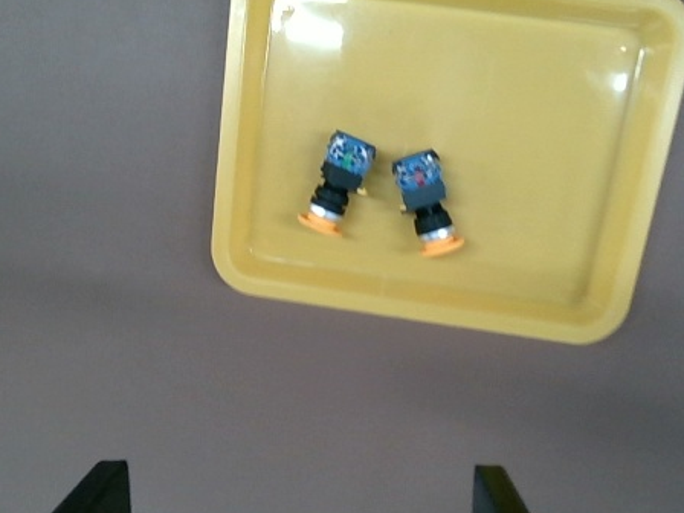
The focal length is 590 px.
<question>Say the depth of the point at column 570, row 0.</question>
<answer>Looks like 41.7cm.</answer>
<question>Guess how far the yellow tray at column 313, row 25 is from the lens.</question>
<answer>Depth: 46.1cm.</answer>
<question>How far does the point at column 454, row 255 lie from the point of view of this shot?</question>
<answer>Depth: 48.9cm.</answer>
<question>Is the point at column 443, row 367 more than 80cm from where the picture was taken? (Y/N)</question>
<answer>N</answer>
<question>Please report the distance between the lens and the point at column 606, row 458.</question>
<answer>It's roughly 51.2cm from the lens.</answer>
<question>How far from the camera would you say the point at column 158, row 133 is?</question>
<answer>49.3cm or so.</answer>
